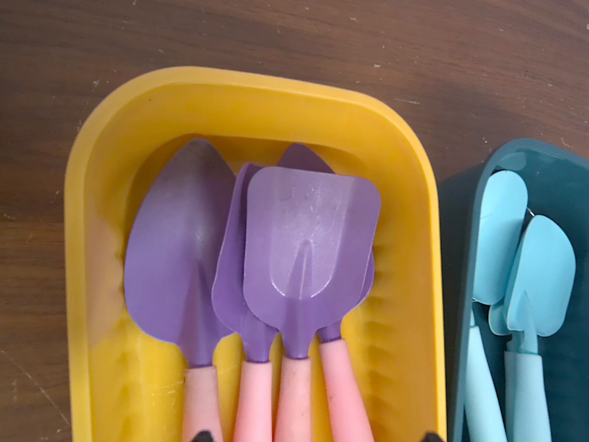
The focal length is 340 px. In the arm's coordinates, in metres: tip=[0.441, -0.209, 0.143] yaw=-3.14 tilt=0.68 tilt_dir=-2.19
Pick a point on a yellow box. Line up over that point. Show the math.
Yellow box: at (247, 91)
Going straight down, the gripper lands at: (228, 339)
Error right in the image ≈ -0.007 m (measured in the arm's xy plane; from this camera angle, the point appears right of the landing spot)
Error up in the image ≈ 0.109 m
Image right, in the arm's axes = (cos(yaw), sin(yaw)) = (cos(-3.14), sin(-3.14)) = (-1.000, -0.002)
Image up, in the arm's axes = (-sin(yaw), cos(yaw)) = (0.002, -1.000)
Move = error right × image right + error up × image up = -0.007 × (-1.000, -0.002) + 0.109 × (0.002, -1.000) = (0.007, -0.109) m
Goal = tip + move = (0.441, -0.209) + (0.007, -0.109) = (0.448, -0.318) m
Distance to move = √(0.007² + (-0.109)²) = 0.109 m
Lined up already (within 0.02 m)? 0.109 ≥ 0.02, so no
